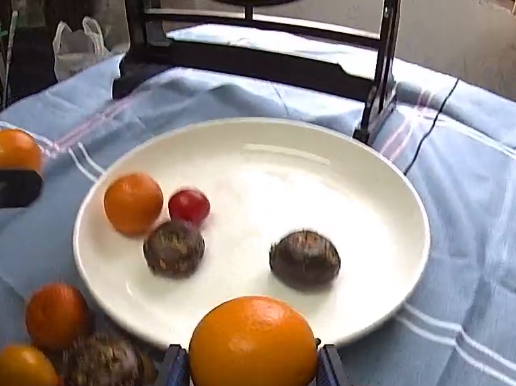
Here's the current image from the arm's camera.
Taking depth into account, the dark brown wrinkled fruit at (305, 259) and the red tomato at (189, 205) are 9.8 cm apart.
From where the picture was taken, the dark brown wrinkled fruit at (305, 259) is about 25.6 cm away.
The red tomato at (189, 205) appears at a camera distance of 29.9 cm.
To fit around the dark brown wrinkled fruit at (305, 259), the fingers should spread 4.1 cm.
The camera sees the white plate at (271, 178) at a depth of 36.1 cm.
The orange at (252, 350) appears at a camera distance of 10.9 cm.
